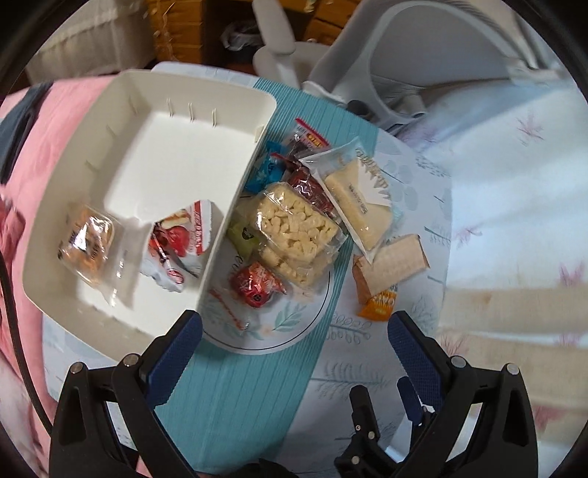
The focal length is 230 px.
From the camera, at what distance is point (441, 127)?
1.665 ft

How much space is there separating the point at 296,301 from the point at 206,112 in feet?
0.927

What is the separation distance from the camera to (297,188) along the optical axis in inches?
10.41

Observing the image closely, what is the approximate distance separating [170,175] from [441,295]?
18.87 inches

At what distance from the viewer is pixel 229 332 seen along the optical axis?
256 mm

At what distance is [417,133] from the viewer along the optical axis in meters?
0.581

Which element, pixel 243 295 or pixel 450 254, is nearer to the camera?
pixel 243 295

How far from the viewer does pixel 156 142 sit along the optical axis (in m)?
0.254

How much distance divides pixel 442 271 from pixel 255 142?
15.12 inches

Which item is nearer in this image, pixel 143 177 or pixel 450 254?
pixel 143 177

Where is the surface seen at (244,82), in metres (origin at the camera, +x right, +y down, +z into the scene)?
(-0.081, -0.280, 0.299)

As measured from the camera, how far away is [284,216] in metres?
0.234

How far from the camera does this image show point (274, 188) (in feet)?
0.768

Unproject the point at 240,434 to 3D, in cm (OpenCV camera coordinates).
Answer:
(-7.5, 26.7, 23.9)

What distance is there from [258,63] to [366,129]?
50.4cm

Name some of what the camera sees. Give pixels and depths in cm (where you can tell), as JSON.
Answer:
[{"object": "red-and-white packet", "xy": [180, 239], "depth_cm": 20.1}, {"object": "clear-wrapped brown pastry", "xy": [88, 246]}, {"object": "white rectangular plastic bin", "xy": [147, 154], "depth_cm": 25.1}]

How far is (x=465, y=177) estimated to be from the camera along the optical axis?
351mm

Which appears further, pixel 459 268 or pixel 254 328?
pixel 459 268
